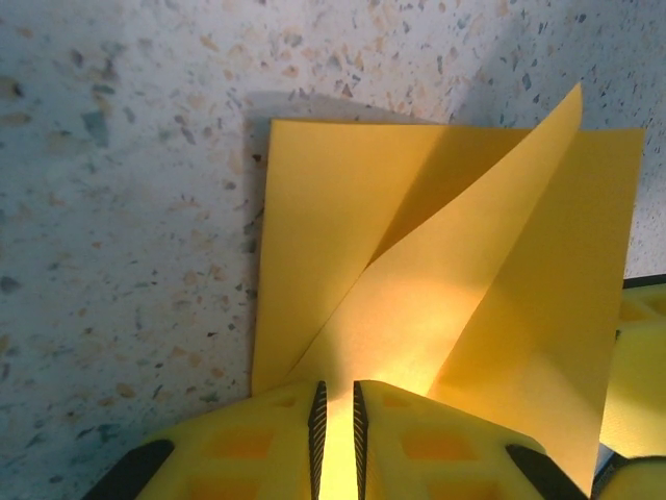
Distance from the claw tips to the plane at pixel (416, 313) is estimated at 1.1 in.
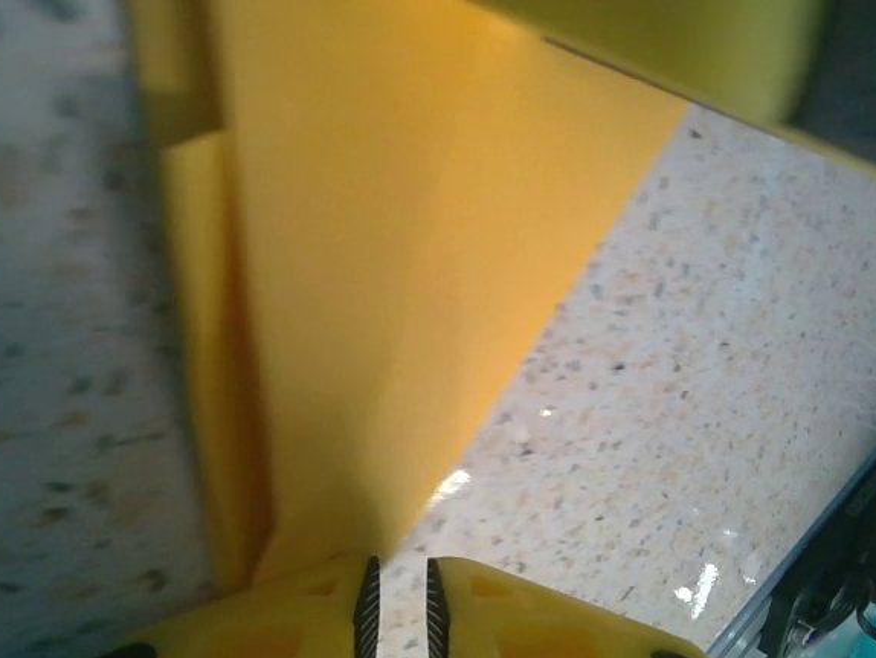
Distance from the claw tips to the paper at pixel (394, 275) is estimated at 1.9 in.
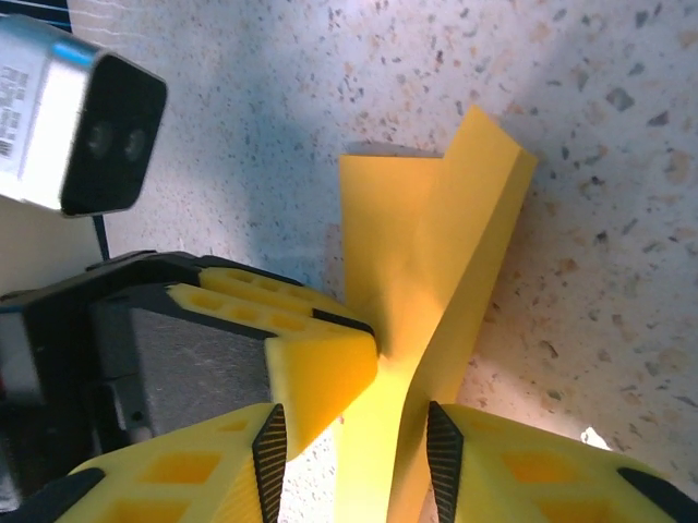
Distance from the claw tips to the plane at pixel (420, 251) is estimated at 1.9 in.
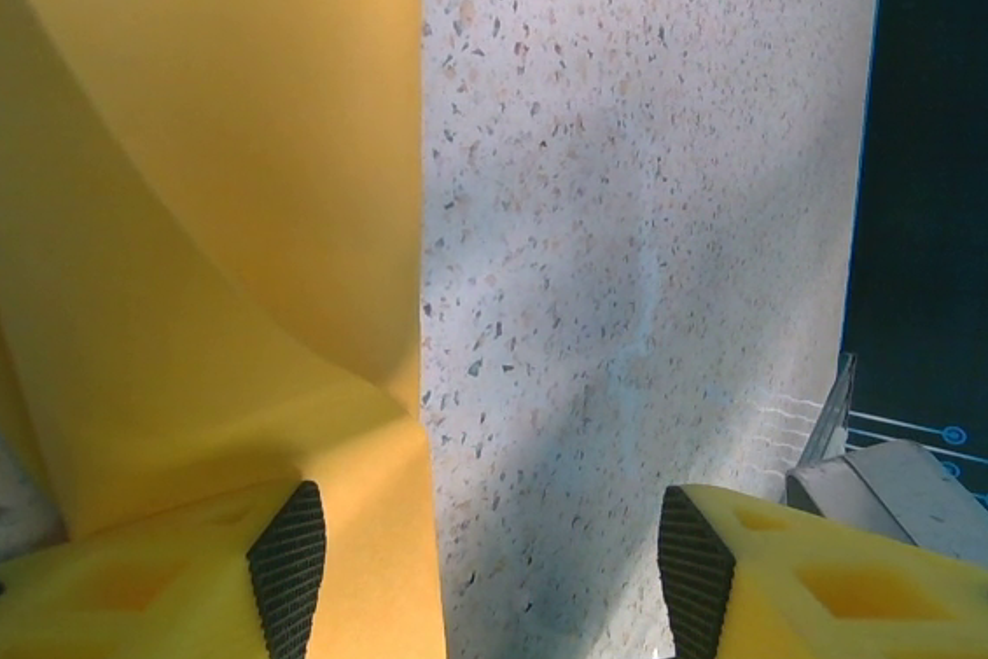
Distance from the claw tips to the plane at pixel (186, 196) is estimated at 2.2 in.
